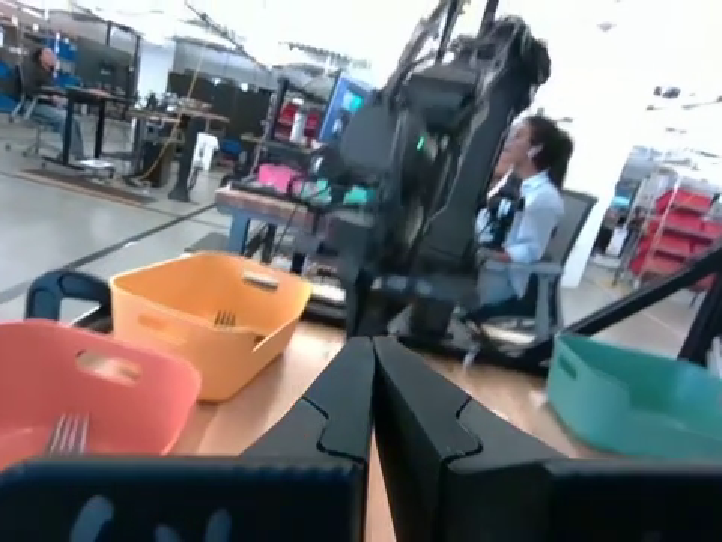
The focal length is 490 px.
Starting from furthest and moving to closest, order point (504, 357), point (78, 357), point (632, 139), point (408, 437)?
point (632, 139) > point (504, 357) > point (78, 357) > point (408, 437)

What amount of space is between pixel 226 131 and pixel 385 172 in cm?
522.8

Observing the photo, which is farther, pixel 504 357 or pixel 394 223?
pixel 504 357

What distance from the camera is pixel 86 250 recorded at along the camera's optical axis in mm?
3113

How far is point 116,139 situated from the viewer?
5.250 m

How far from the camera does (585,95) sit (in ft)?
15.646

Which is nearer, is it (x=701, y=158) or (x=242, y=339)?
(x=242, y=339)

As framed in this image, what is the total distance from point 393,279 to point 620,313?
39.2 cm

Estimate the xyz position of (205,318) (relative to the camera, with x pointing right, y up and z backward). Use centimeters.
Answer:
(-19.6, -6.0, -60.1)

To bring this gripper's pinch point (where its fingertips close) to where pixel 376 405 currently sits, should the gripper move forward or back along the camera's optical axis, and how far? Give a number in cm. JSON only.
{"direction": "back", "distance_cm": 2.4}

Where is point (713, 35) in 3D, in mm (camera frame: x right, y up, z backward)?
(3151, 2107, -4535)

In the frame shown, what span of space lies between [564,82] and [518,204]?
366.5 cm

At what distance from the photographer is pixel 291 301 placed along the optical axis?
1.870ft

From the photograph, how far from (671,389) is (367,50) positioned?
497.9 centimetres

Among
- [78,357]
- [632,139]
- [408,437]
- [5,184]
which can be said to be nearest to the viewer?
[408,437]

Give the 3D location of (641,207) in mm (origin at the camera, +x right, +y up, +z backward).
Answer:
(2910, 664, -5220)

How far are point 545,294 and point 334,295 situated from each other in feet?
3.878

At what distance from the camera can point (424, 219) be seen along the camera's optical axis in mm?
442

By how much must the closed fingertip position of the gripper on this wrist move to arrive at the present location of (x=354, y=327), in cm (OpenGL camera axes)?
(-1.0, -3.3, -34.5)

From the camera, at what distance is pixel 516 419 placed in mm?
543

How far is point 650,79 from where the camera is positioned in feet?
15.463

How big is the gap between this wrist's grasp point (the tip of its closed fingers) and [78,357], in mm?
287

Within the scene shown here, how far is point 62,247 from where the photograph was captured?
3.071 metres

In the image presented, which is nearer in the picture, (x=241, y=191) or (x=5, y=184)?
(x=241, y=191)

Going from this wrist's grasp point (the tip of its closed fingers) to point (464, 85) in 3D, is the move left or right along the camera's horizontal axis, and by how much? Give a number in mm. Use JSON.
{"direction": "right", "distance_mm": 88}

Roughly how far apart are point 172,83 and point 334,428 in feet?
19.077

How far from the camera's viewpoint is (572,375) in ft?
1.796
